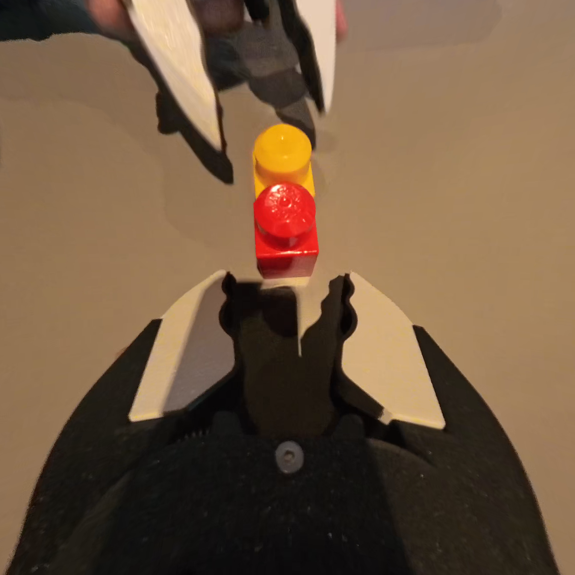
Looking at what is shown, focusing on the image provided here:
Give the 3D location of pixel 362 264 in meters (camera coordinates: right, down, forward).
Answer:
(0.049, -0.015, 0.158)

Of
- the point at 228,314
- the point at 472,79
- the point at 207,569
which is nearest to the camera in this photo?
the point at 207,569

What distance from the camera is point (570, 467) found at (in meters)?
0.130

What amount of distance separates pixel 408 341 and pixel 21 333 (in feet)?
0.690

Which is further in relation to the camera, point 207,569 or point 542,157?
point 542,157

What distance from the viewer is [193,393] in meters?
0.065

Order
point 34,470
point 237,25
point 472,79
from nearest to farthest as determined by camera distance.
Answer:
point 34,470
point 237,25
point 472,79

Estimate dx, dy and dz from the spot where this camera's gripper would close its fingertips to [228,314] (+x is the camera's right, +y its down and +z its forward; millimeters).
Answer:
(-26, 20, -41)

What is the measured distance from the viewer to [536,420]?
5.33 inches

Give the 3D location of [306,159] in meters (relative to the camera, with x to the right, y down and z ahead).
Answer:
(0.009, -0.059, 0.112)

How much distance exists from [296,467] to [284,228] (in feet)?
0.269

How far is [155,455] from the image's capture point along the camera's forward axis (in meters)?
0.053

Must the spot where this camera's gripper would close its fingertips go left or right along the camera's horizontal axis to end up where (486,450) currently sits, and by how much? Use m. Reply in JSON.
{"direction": "right", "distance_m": 0.046}

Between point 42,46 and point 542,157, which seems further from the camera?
point 42,46

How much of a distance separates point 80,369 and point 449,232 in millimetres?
246

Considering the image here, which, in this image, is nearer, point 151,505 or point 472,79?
point 151,505

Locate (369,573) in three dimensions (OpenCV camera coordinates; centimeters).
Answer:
(1.3, 4.4, 3.7)

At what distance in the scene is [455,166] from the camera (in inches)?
6.95

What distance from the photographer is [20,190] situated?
16.7cm

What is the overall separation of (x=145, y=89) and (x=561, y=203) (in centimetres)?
32.1

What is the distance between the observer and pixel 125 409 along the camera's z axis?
0.200ft

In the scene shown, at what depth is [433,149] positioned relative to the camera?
0.591 feet

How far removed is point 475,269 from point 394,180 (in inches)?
3.20

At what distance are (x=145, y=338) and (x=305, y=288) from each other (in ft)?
0.311

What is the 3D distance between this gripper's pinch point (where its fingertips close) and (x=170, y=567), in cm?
12.1

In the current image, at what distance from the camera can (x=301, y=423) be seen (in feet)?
0.441

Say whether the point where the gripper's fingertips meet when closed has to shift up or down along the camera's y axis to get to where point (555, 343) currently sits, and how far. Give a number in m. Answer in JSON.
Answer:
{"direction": "down", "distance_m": 0.042}
